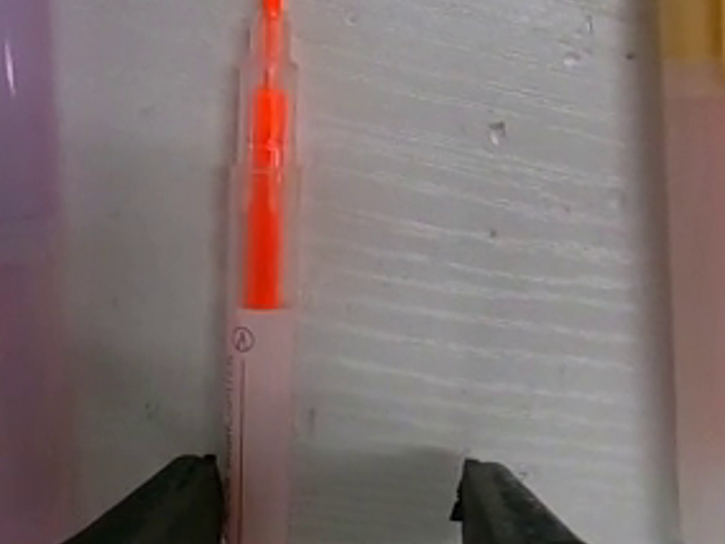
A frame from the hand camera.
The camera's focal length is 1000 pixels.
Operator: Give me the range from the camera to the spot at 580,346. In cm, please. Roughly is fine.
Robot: About 15cm.
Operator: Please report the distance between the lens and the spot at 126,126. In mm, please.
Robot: About 142mm.
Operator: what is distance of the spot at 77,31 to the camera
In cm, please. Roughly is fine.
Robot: About 14cm.
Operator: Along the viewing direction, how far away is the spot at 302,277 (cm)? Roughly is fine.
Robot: About 15cm.
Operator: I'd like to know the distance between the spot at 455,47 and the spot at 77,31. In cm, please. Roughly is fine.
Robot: About 5cm.
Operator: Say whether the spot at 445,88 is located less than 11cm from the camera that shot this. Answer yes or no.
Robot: No.
